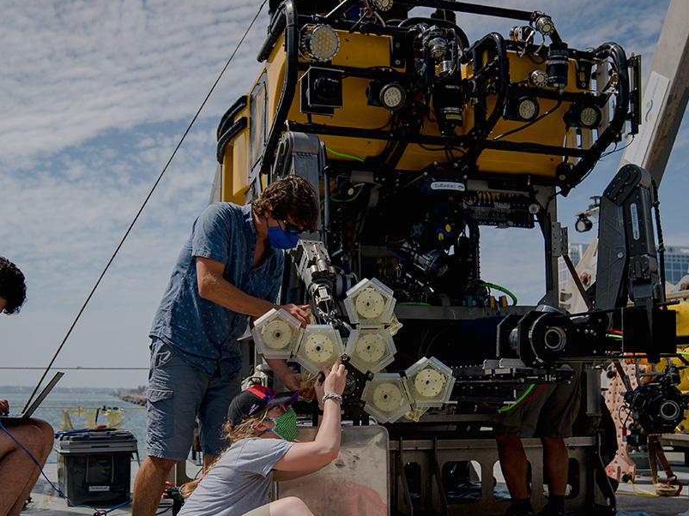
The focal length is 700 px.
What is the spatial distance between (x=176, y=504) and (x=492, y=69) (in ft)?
12.7

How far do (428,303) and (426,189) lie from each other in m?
0.89

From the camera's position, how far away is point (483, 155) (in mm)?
5887

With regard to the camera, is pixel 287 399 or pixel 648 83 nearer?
pixel 287 399

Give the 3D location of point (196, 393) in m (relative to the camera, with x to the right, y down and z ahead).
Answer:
(-0.78, 0.71, 3.61)

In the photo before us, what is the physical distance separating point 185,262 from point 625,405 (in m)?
5.48

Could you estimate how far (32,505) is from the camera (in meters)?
5.56

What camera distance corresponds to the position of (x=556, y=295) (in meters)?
5.95

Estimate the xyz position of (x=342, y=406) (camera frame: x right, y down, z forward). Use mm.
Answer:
(-12, 876, 4073)

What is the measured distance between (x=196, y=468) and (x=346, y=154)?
14.3 ft

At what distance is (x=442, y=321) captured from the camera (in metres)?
5.40

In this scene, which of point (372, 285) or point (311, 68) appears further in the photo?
point (311, 68)

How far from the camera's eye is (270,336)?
3.41 meters

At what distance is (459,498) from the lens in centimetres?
563

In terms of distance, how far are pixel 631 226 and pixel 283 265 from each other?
7.76ft

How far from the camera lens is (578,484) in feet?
17.8

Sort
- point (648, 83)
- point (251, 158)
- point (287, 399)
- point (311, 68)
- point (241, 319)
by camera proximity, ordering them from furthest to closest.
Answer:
1. point (648, 83)
2. point (251, 158)
3. point (311, 68)
4. point (241, 319)
5. point (287, 399)

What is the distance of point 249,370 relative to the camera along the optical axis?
18.7 ft

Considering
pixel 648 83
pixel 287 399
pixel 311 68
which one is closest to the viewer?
pixel 287 399

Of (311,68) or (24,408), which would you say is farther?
(311,68)

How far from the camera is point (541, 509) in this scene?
5161mm

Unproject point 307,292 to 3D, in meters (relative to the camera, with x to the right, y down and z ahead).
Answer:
(-0.21, 0.20, 3.97)

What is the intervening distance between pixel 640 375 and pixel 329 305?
4957 millimetres
